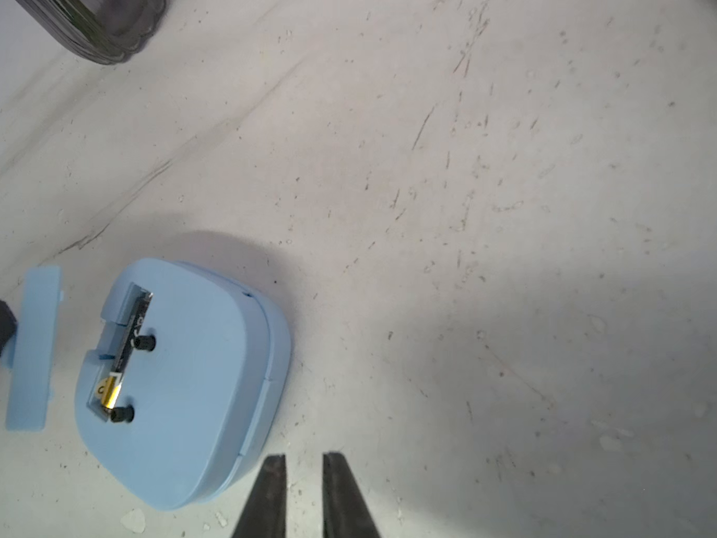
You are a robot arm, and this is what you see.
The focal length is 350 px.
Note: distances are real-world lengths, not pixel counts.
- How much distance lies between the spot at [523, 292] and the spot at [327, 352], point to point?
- About 8.1 centimetres.
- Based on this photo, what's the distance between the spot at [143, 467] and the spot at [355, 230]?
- About 13.0 centimetres.
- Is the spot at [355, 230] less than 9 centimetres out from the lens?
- No.
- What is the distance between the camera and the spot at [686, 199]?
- About 13.8 centimetres.
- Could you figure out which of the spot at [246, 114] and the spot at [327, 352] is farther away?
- The spot at [246, 114].
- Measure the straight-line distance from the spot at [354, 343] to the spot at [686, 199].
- About 12.3 centimetres.
